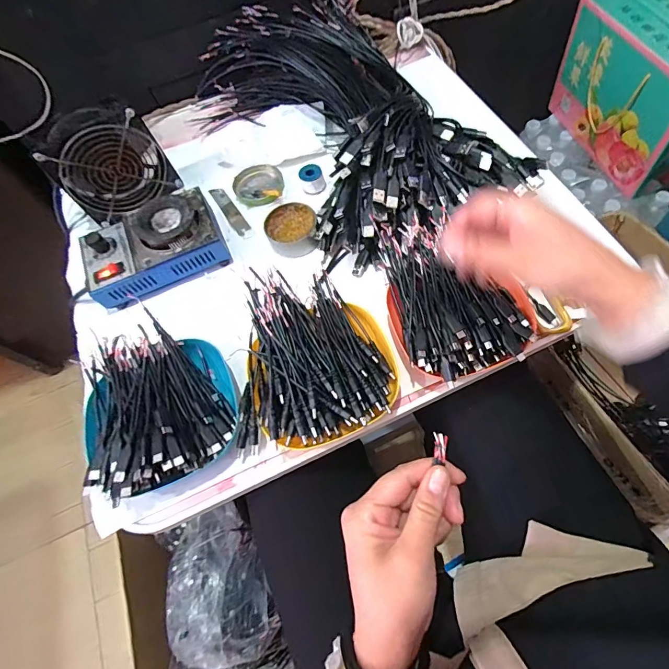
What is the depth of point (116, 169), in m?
0.484
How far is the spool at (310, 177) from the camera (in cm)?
54.5
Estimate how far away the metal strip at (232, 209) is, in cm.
54.6
